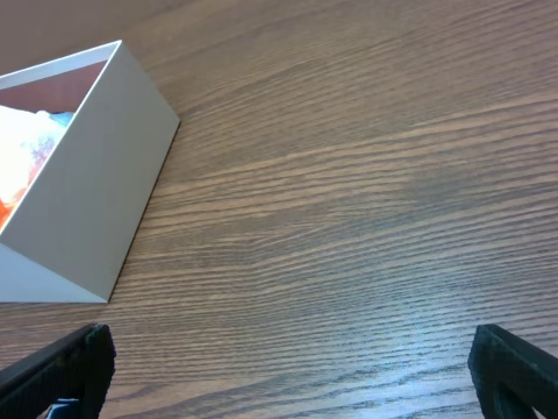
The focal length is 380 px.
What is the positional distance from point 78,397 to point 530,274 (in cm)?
19.9

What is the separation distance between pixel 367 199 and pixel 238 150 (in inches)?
4.95

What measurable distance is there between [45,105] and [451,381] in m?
0.424

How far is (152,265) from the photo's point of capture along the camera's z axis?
0.278 m

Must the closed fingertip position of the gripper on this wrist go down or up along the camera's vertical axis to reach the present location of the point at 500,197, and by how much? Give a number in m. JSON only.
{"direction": "up", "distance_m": 0.041}

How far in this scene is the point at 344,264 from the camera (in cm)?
22.4

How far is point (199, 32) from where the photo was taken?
1.590ft

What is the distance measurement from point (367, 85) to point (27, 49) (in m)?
0.618

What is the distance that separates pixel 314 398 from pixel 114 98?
10.01 inches

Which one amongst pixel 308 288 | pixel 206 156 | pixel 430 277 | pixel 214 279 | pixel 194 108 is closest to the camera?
pixel 430 277

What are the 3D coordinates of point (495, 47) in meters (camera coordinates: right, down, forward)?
(0.168, -0.125, 0.285)

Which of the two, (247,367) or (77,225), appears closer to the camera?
(247,367)

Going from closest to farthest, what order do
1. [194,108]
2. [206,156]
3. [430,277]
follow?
[430,277] < [206,156] < [194,108]

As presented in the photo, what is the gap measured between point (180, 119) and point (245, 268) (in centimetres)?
20.0

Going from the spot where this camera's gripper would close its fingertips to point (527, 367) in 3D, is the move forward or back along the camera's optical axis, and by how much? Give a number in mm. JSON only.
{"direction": "back", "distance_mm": 23}

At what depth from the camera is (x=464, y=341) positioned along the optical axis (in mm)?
179

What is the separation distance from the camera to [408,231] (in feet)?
0.730

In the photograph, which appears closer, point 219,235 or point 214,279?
point 214,279

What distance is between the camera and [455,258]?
203 mm

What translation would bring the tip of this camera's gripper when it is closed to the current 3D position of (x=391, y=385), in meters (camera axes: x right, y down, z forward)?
(0.052, 0.050, 0.084)

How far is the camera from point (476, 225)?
0.210 m

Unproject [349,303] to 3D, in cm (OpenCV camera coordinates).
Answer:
(3.9, 5.2, 21.0)

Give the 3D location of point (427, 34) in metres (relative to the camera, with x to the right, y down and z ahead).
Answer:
(0.129, -0.152, 0.322)

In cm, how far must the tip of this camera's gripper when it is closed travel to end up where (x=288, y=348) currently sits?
12.0

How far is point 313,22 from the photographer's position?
39.9 cm

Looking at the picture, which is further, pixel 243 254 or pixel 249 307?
pixel 243 254

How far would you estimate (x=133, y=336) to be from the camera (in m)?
0.248
